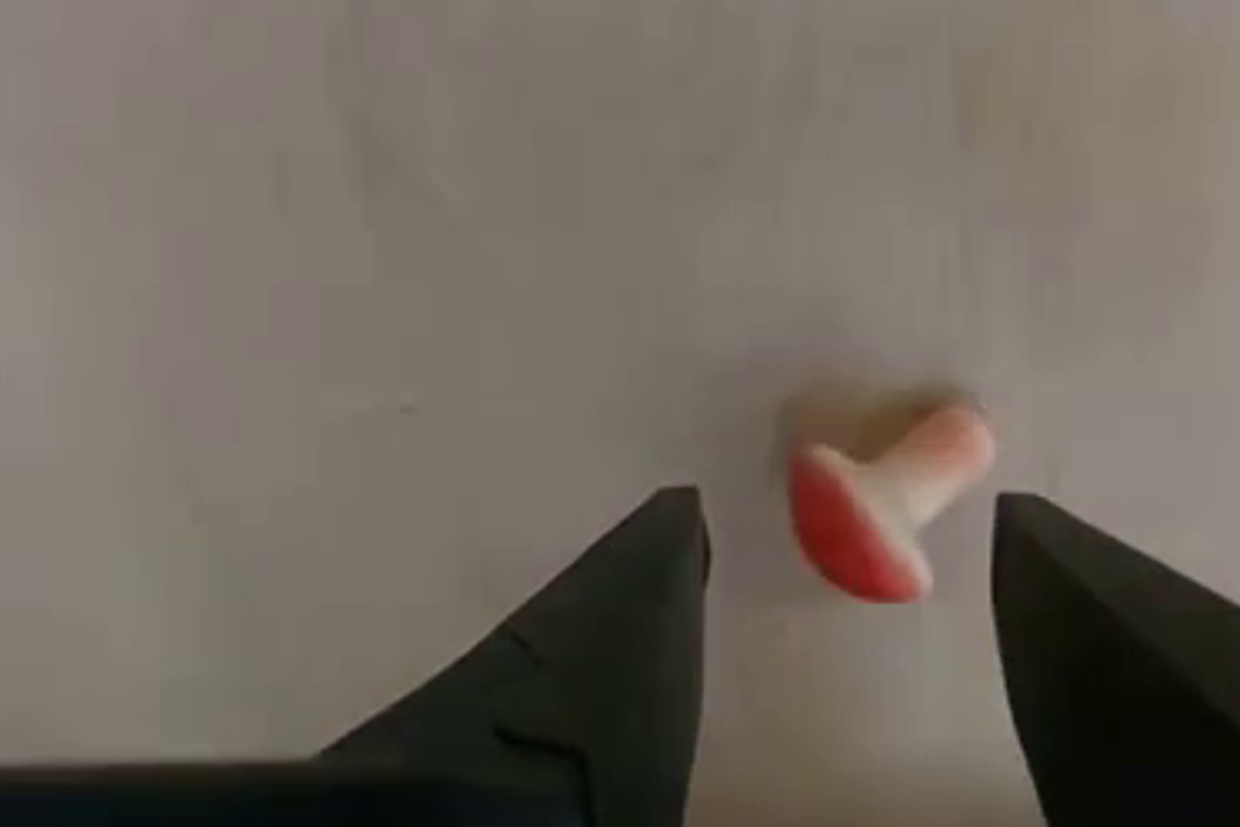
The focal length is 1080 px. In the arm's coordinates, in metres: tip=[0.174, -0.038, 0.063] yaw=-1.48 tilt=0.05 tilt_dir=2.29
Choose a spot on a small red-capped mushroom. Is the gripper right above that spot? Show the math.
Small red-capped mushroom: at (871, 515)
Going straight down, the gripper lands at: (834, 296)
Gap right in the picture ≈ 0.005 m
Gap up in the picture ≈ -0.029 m
Picture right, in the arm's axes = (cos(yaw), sin(yaw)) = (cos(-1.48), sin(-1.48)) = (0.091, -0.996)
Picture up, in the arm's axes = (-sin(yaw), cos(yaw)) = (0.996, 0.091)
Move = gap right × picture right + gap up × picture up = 0.005 × (0.091, -0.996) + (-0.029) × (0.996, 0.091) = (-0.028, -0.008) m
Goal = tip + move = (0.174, -0.038) + (-0.028, -0.008) = (0.146, -0.046) m
Length of the move = √((-0.028)² + (-0.008)²) = 0.029 m
Lined up (within 0.02 m)? 0.029 ≥ 0.02, so no
